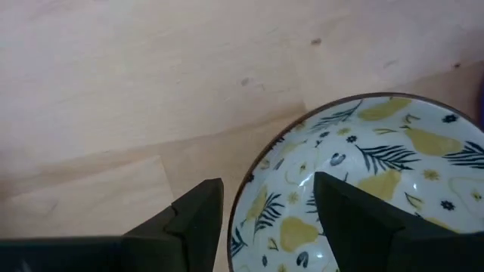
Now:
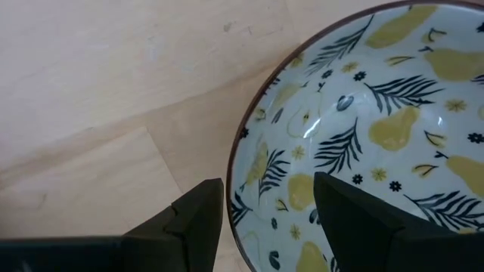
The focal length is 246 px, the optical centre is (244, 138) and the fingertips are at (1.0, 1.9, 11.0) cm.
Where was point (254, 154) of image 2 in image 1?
[255, 195]
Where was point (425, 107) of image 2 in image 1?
[405, 172]
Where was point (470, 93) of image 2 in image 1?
[442, 166]
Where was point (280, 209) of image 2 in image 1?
[271, 248]
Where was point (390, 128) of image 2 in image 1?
[376, 185]
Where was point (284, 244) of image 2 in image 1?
out of view
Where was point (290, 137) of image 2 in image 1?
[287, 183]
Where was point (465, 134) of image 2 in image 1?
[439, 201]
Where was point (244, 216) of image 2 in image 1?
[240, 250]
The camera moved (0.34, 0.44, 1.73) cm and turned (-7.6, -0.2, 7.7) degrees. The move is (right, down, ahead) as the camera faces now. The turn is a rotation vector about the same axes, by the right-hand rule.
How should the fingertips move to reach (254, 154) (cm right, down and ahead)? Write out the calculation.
Same point in image 1: (255, 195)
Lens distortion: small
Without the rotation = (255, 195) rotated by (7.6, 0.2, -7.7) degrees = (261, 160)
Shift in x = 261 - 254 = 7 px, too small to triangulate
Estimated depth ~ 10.4 cm
Right of the camera = (x - centre x) * depth / focal length = (254 - 244) * 10.4 / 246 = 0.4 cm
Down from the camera = (y - centre y) * depth / focal length = (154 - 138) * 10.4 / 246 = 0.7 cm
From the fingertips = (right, down, depth) - fingertips = (0.4, 0.7, 10.4) - (1.0, 1.9, 11.0) = (-0.6, -1.2, -0.6) cm
Between the fingers? maybe
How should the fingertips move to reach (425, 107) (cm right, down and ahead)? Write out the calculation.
Same point in image 1: (405, 172)
Lens distortion: small
Without the rotation = (405, 172) rotated by (7.6, 0.2, -7.7) degrees = (407, 117)
Shift in x = 407 - 425 = -18 px
Pixels from centre = 407 - 244 = 163 px
Depth = (focal length * move right - pixels from centre * move ahead) / shift = (246 * 0.34 - 163 * 1.73) / (-18) = (83.64 - 281.99) / (-18) = -198.35 / (-18) = 11.0 cm
Right of the camera = (x - centre x) * depth / focal length = (425 - 244) * 11.0 / 246 = 8.1 cm
Down from the camera = (y - centre y) * depth / focal length = (107 - 138) * 11.0 / 246 = -1.4 cm
From the fingertips = (right, down, depth) - fingertips = (8.1, -1.4, 11.0) - (1.0, 1.9, 11.0) = (7.1, -3.3, 0.0) cm
Between the fingers? no
